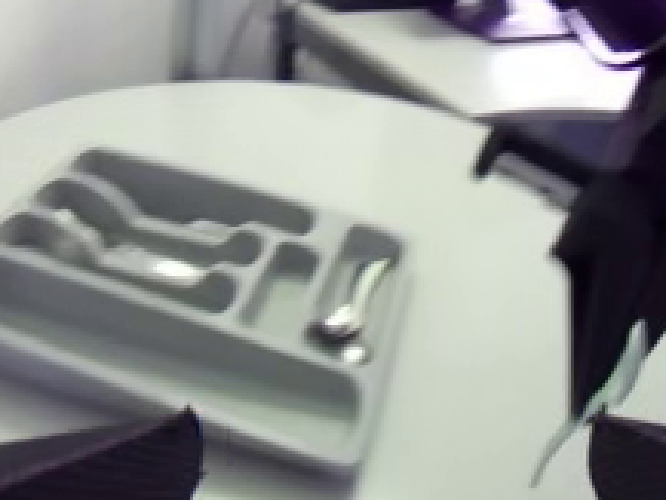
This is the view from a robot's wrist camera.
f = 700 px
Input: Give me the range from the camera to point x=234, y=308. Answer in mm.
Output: 527 millimeters
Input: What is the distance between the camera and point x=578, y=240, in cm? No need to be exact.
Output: 27 centimeters
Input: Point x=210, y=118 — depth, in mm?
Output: 902 millimeters
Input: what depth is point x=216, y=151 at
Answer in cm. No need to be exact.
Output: 83 centimeters
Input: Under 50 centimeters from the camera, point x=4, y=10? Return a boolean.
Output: false
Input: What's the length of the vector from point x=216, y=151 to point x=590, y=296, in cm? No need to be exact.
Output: 63 centimeters
